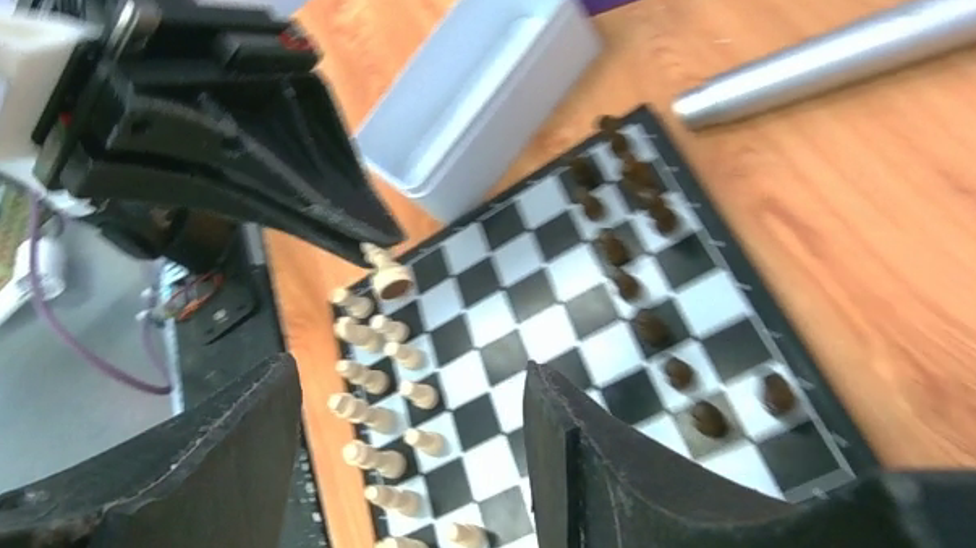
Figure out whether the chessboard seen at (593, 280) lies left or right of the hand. Pretty sure it's right.
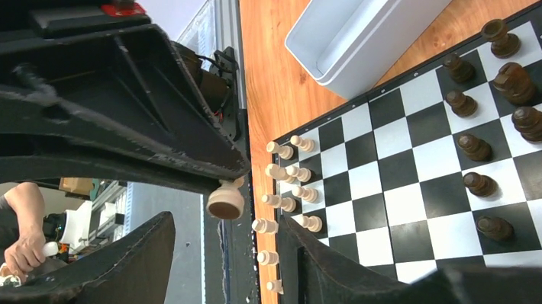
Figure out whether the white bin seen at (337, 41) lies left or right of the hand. Pretty sure it's right.
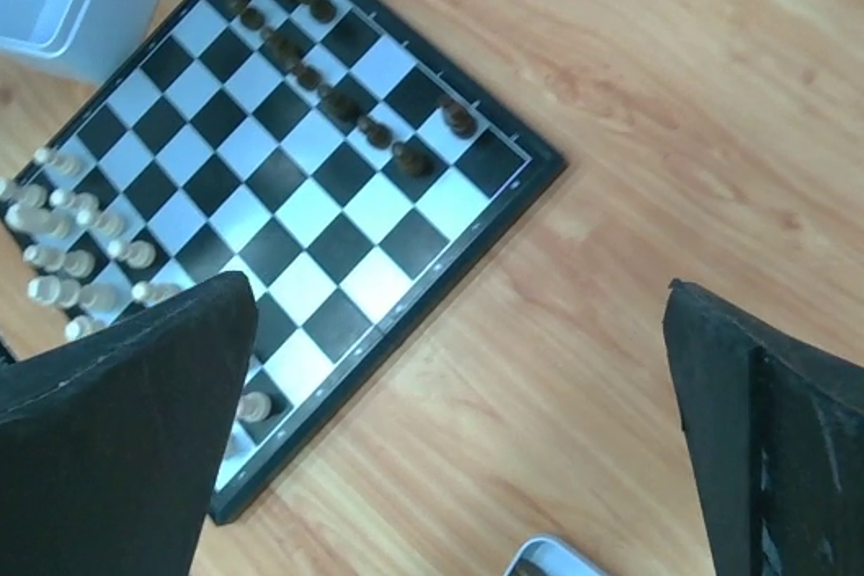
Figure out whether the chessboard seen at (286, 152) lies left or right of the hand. Pretty sure it's left.
